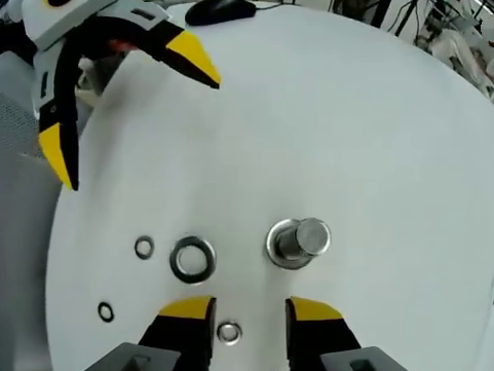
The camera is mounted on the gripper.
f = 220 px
Check whether the small washer at 191,279 measures more than 78 millimeters from side to side. (yes/no)

No

